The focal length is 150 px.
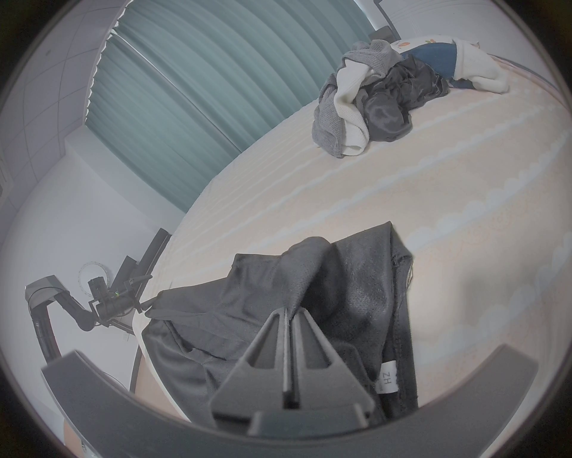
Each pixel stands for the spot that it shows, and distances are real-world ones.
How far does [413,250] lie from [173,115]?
6.925 ft

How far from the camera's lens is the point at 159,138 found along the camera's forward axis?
1366 millimetres

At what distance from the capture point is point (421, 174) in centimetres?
12.2

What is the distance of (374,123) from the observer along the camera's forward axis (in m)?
0.18

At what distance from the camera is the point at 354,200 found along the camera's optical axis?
0.533ft

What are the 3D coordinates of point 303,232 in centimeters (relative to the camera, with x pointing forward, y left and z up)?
(18.4, -2.1, -0.3)

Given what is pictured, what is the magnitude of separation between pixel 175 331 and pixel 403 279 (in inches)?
13.68

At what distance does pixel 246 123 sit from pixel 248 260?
1592 mm

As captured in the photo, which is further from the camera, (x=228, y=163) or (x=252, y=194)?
(x=228, y=163)

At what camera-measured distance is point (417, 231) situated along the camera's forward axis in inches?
3.98

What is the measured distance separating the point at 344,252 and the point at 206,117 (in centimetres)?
183.0

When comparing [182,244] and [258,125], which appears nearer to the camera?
[182,244]

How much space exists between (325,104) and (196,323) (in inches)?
16.45

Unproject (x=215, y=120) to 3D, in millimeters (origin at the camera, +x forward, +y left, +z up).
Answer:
(1289, 710, 1107)

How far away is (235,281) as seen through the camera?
0.18m

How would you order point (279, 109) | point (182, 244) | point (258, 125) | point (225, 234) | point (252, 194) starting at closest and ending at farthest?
point (225, 234)
point (252, 194)
point (182, 244)
point (279, 109)
point (258, 125)

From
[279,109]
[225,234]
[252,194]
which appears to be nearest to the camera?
[225,234]

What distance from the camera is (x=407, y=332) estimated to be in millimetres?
69

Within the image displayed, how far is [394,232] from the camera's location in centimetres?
11.1

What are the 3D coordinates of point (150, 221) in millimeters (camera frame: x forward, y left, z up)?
(1922, 2100, 117)

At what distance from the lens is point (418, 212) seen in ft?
0.35

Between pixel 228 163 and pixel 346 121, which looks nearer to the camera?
pixel 346 121

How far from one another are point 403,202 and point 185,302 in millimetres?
360
